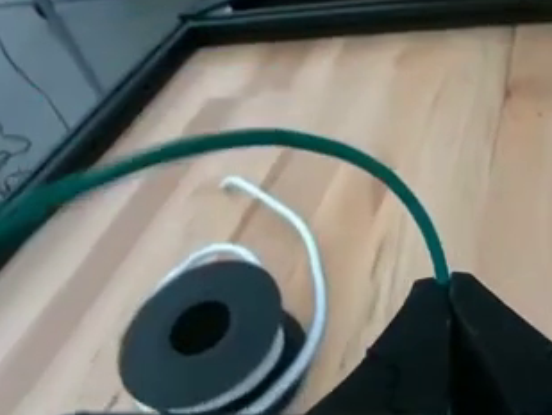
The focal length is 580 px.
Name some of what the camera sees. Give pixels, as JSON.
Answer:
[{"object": "teal-green cord", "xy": [436, 263]}]

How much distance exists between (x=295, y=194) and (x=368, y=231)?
0.06 m

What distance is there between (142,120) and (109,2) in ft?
9.23

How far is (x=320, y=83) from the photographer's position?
0.41 meters

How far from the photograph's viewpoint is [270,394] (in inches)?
9.22

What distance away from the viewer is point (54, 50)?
108.82 inches

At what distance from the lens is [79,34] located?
110.92 inches

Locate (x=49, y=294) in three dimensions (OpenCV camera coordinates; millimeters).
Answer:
(-119, 47, 342)

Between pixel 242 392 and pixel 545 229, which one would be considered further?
pixel 545 229

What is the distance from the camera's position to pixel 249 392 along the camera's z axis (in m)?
0.23

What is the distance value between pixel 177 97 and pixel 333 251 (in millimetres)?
225

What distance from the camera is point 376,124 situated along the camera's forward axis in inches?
13.83

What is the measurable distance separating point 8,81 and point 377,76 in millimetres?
2576

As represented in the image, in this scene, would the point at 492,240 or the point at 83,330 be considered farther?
the point at 83,330

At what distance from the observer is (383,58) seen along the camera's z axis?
405 millimetres

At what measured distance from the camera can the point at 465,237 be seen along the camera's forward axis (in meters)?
0.26

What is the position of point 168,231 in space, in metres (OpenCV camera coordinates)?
(-0.058, 0.014, 0.345)

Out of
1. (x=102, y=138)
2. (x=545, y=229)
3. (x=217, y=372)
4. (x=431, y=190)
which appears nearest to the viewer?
(x=217, y=372)
